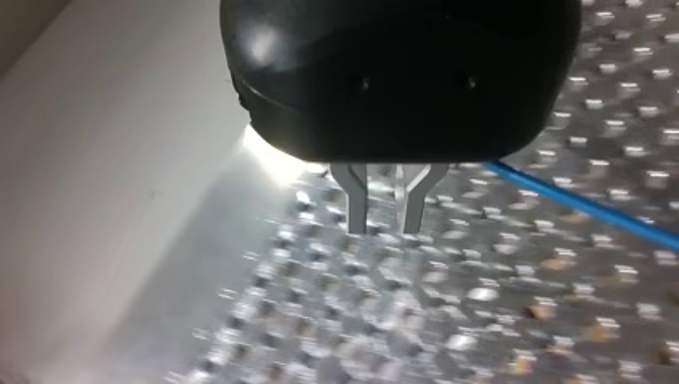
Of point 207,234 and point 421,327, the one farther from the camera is point 207,234.
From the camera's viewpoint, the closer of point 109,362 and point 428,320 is point 428,320.
